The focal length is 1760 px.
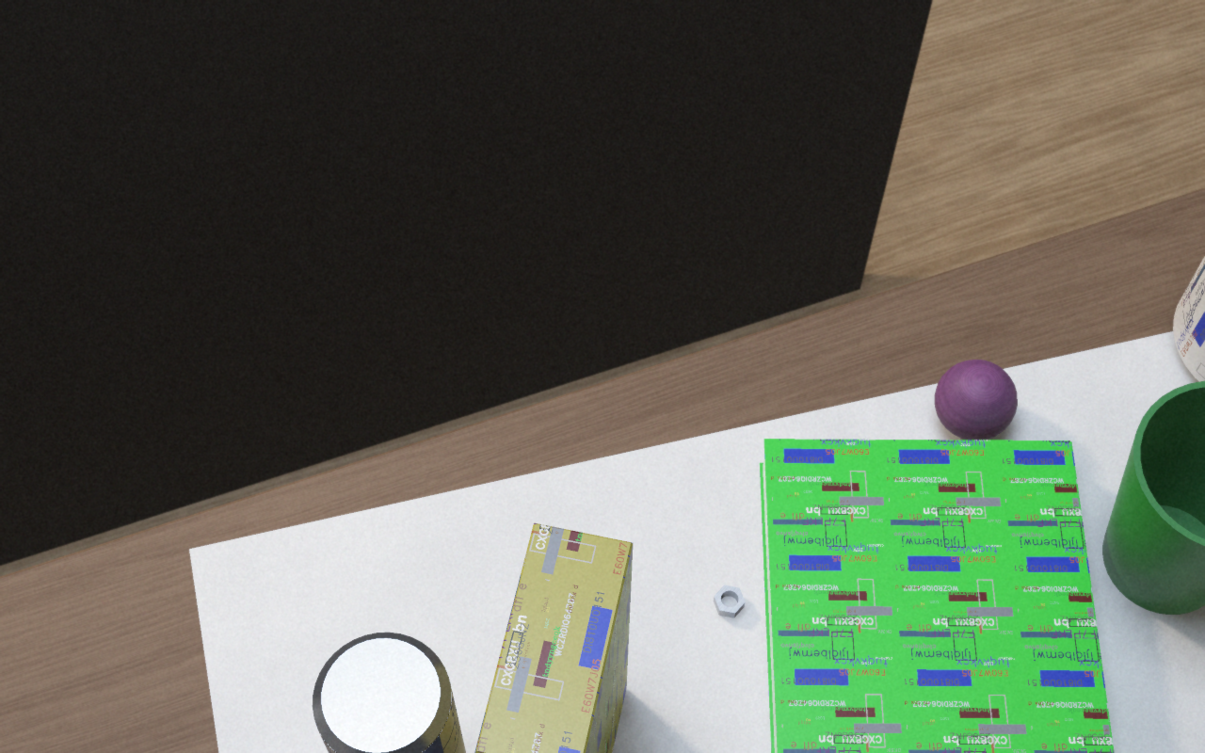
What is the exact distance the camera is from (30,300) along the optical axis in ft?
4.113

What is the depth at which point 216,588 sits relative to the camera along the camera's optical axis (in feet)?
2.722

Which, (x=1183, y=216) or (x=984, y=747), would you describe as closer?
(x=984, y=747)

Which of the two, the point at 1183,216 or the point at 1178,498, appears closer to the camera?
the point at 1178,498

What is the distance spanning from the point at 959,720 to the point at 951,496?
10.8 cm

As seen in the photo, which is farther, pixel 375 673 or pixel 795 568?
pixel 795 568

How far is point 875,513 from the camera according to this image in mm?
820

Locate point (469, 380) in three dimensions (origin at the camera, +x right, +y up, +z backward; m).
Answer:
(-0.120, -0.004, -1.582)

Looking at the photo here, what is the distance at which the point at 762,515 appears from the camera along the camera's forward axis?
0.847 meters

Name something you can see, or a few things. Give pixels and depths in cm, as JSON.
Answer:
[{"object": "nut", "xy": [731, 593], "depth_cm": 82.5}]

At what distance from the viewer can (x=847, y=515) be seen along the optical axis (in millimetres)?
819

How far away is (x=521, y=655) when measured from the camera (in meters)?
0.636

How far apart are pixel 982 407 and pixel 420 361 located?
2.511 feet

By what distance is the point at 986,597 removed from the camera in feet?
2.623

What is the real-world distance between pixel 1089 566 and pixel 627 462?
0.226 m

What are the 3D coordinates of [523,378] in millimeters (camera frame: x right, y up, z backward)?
(-72, -2, -1616)

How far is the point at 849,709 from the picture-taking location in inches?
30.48

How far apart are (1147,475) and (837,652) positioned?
17.1cm
